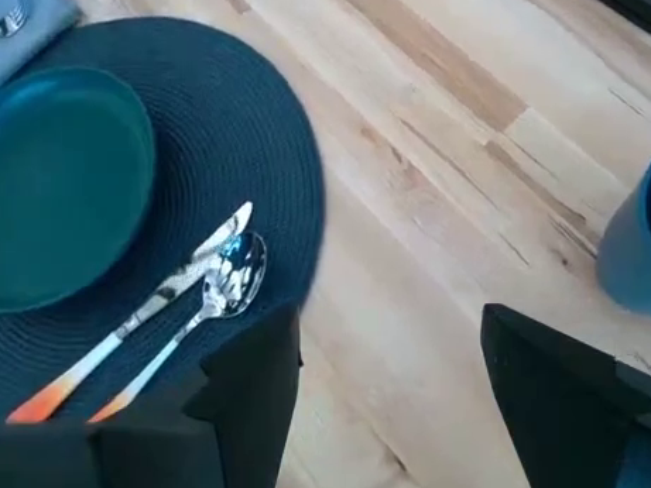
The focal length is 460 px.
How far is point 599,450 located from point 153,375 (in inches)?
12.25

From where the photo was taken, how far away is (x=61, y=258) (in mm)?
371

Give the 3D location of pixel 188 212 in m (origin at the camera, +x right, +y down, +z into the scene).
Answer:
(-0.104, -0.024, 0.358)

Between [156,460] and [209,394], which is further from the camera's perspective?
[209,394]

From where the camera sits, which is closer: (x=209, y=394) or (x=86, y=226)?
(x=209, y=394)

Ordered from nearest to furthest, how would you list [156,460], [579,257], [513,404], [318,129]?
[156,460], [513,404], [579,257], [318,129]

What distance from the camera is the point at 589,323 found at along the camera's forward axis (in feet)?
0.891

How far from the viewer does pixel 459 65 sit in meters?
0.343

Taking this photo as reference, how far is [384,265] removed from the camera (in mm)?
313

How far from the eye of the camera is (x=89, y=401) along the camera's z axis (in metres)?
0.330

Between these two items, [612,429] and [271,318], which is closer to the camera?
[612,429]

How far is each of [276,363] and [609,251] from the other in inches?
9.15

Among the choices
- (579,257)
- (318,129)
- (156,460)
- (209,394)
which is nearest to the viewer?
(156,460)

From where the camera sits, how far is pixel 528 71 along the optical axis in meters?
0.328

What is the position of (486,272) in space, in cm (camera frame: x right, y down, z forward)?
(10.6, 1.9, 29.6)

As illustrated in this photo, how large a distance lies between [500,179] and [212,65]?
0.834ft

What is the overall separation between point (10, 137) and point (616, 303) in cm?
49.9

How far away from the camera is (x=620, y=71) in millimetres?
311

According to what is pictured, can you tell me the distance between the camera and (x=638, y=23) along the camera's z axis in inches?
12.43

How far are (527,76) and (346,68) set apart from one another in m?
0.137

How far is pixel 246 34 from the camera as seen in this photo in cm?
39.9

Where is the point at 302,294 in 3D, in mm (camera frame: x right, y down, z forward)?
(-15, 35, 319)

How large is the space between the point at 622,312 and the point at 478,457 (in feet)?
0.409
